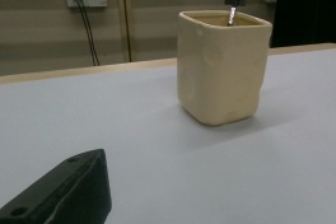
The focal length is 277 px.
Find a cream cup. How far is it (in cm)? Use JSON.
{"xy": [224, 65], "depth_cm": 26.9}
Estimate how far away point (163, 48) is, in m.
1.591
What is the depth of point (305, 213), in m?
0.218
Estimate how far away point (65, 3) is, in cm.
121.7
